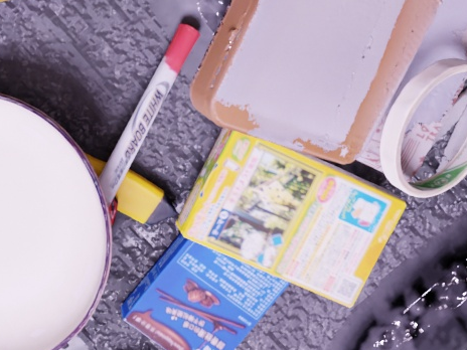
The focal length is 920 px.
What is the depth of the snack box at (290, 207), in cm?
65.1
